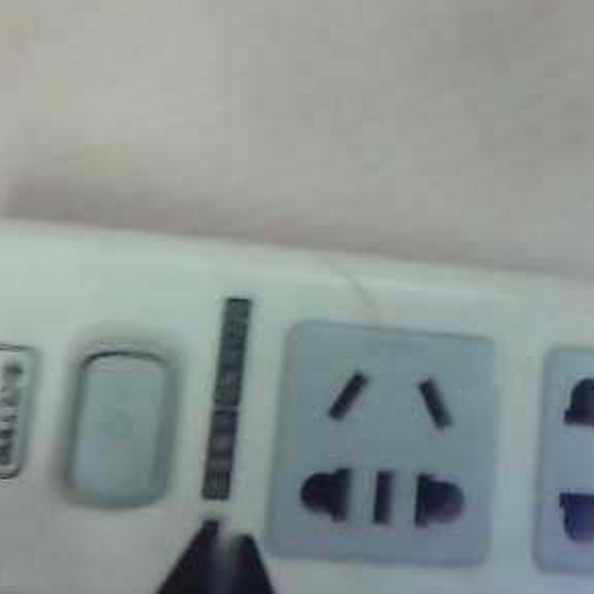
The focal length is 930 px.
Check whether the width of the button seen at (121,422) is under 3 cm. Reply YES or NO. YES.
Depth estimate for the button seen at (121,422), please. 13.5 cm, roughly.
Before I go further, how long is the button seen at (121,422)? My estimate is 2.1 cm.
